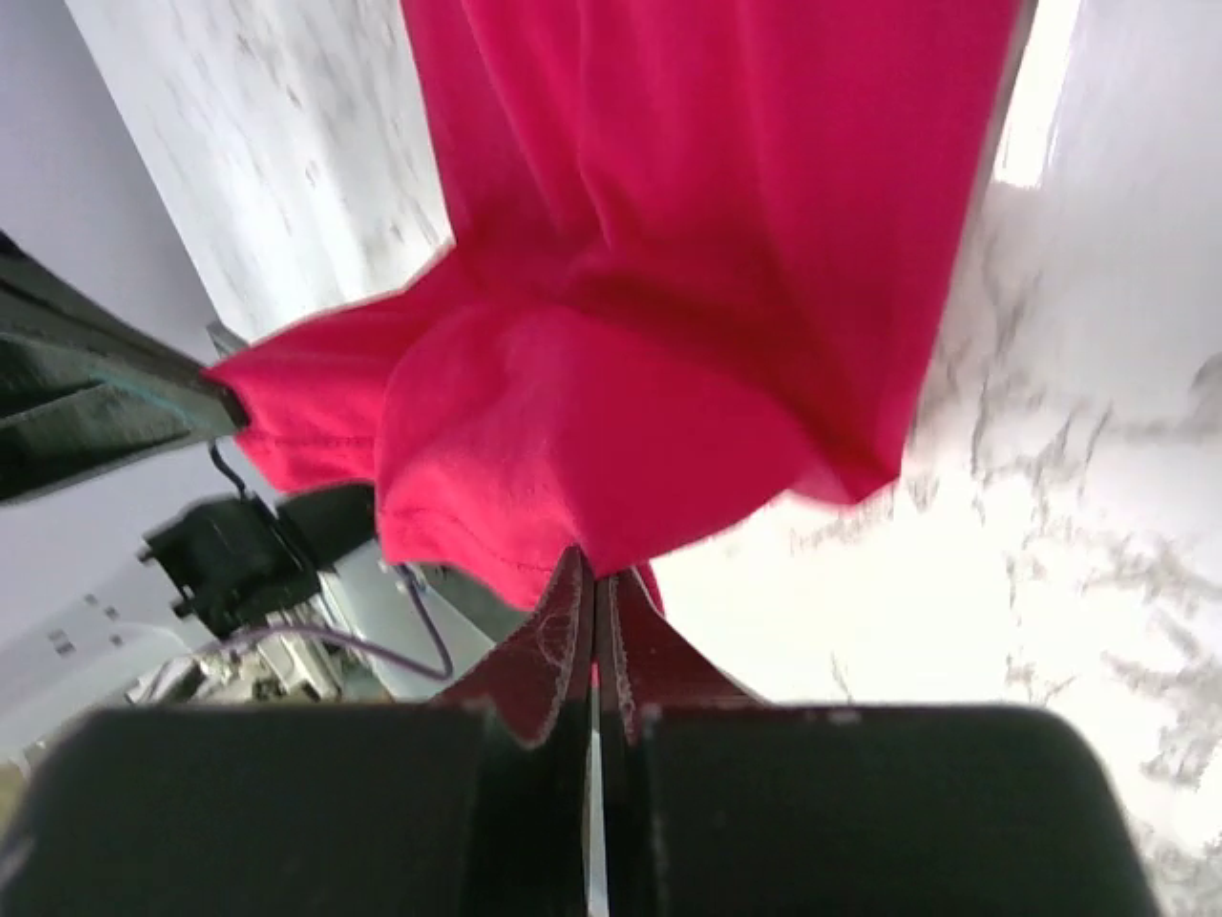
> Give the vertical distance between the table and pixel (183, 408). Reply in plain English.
It's 12.4 centimetres up.
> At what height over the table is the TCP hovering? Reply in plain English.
The drop is 8.8 centimetres.
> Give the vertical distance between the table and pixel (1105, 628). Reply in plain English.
Its height is 0.0 centimetres.
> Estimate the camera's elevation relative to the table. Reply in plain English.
It's 15.0 centimetres up.
